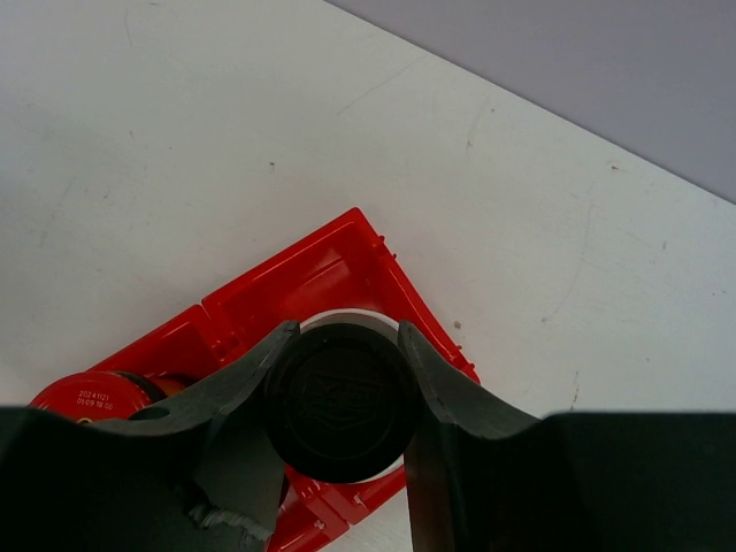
[request] Find the distance between the spot at pixel (496, 114) and the camera. [centimeters]
[reply] 40.9 cm
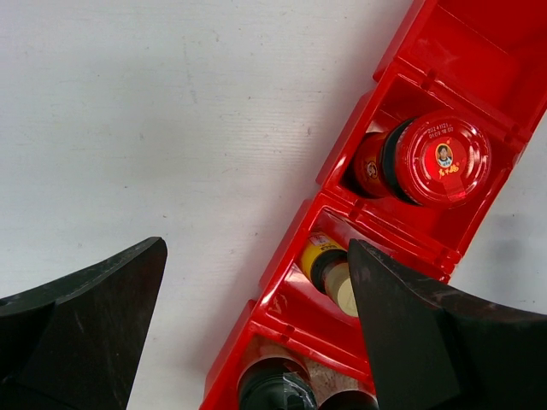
[request] Find the distance between the spot at pixel (101, 31) and the camera. [centimeters]
[reply] 31.4 cm
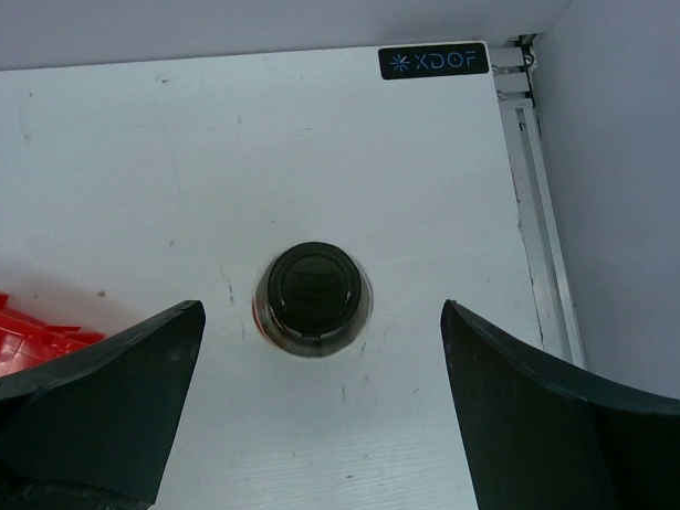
[request] Find the distance between the spot at pixel (84, 208) and the camera. [centimeters]
[reply] 38.7 cm
